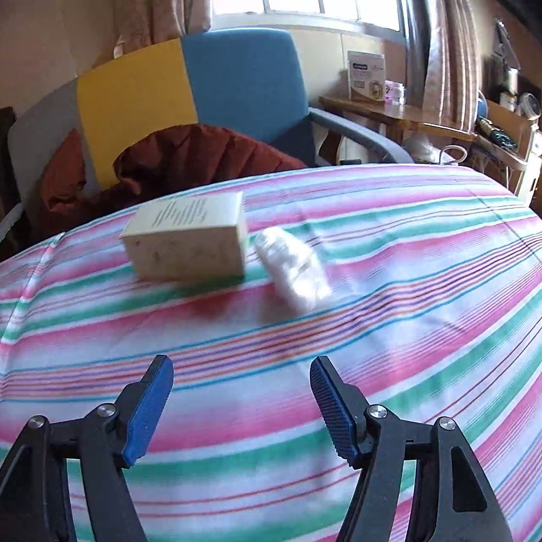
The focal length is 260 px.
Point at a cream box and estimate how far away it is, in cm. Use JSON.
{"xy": [186, 242], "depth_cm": 18.5}
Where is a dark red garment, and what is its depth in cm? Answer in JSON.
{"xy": [180, 159], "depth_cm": 42.9}
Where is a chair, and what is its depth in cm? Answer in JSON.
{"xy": [242, 84], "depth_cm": 60.9}
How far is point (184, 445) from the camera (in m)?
0.124
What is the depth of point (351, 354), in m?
0.149
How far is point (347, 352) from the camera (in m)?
0.150
